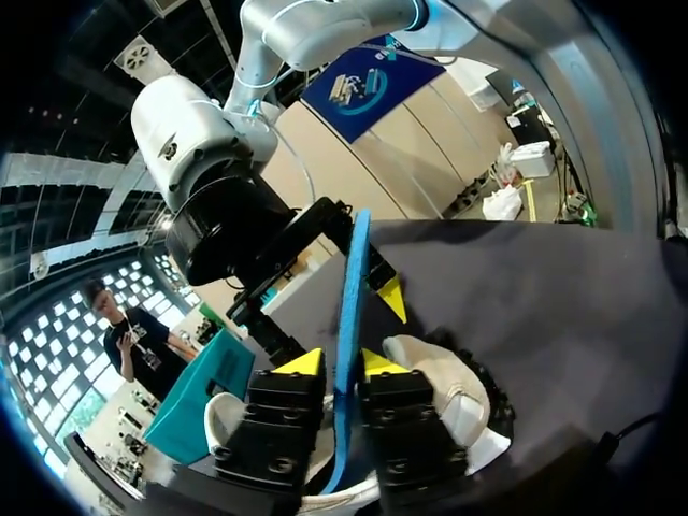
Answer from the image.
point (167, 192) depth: 13.8 centimetres
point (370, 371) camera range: 8.8 centimetres
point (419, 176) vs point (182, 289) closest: point (419, 176)
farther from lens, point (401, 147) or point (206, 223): point (401, 147)
